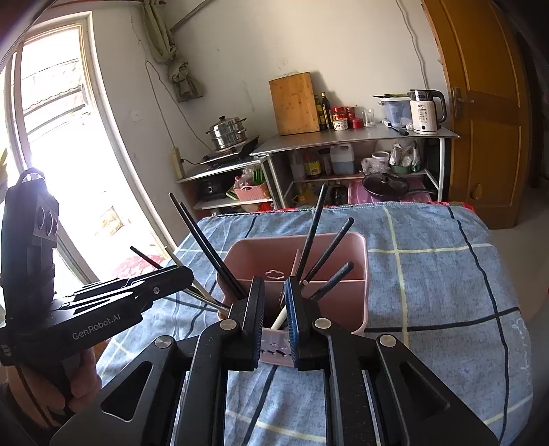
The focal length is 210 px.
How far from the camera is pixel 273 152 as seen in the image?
45.45 inches

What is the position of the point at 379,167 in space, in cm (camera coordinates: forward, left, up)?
(123.3, -70.5, 42.0)

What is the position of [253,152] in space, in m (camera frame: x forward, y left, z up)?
(1.194, 0.116, 0.465)

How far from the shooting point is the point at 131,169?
1136 millimetres

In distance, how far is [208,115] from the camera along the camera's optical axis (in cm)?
154.6

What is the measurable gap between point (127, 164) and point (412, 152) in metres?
1.913

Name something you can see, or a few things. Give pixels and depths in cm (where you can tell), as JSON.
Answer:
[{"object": "cloth-covered table", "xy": [446, 274], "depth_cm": 25.0}, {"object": "pink divided utensil holder", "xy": [347, 240]}, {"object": "bright window", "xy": [62, 137]}]

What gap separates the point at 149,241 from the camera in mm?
2109

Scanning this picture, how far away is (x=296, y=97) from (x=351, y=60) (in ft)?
1.602

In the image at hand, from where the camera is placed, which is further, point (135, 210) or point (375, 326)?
point (135, 210)

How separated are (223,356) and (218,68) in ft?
6.066

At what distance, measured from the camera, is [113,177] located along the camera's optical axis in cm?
124.1

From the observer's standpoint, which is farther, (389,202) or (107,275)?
(107,275)

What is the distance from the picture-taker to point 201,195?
162.1 cm

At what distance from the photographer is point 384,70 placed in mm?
954

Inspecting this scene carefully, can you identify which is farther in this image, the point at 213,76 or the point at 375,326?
the point at 213,76

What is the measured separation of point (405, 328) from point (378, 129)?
1206 millimetres

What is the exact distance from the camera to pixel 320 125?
4.316 ft
